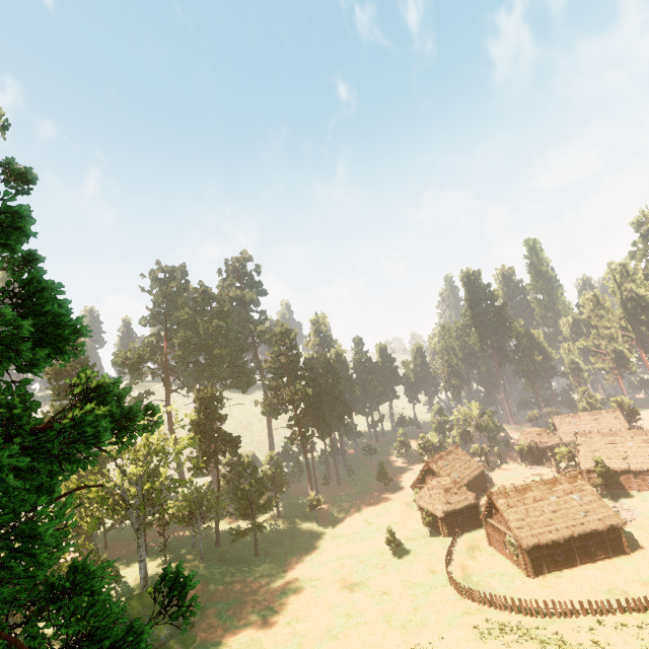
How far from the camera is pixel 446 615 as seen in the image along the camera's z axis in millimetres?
29750

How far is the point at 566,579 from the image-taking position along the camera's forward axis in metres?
34.3

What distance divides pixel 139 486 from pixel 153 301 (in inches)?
1676

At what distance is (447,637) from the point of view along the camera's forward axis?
27219mm

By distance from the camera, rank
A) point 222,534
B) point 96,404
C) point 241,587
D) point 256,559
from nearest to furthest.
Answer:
point 96,404
point 241,587
point 256,559
point 222,534

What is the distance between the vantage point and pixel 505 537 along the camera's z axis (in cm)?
3947

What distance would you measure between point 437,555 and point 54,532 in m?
47.6

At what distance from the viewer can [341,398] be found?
75.1 metres

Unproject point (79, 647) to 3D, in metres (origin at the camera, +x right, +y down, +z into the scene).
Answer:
(-4.97, 6.55, 6.58)

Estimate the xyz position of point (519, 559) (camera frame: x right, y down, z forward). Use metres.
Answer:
(22.39, 26.93, 37.22)

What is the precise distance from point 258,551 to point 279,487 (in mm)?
12082

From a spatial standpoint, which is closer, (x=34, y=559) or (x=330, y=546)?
(x=34, y=559)

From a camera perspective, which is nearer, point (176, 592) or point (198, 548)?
point (176, 592)

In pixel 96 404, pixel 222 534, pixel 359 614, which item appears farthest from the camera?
pixel 222 534

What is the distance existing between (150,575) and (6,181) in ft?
166

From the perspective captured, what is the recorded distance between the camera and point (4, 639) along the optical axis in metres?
4.82

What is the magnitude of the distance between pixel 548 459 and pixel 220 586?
208 feet

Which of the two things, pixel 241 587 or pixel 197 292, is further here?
pixel 197 292

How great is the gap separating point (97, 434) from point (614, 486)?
2765 inches

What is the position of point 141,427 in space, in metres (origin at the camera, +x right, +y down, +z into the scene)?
(-6.82, 3.83, 12.09)

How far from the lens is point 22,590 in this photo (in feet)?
23.6

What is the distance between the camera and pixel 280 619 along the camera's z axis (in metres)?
34.8

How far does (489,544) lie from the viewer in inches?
1702
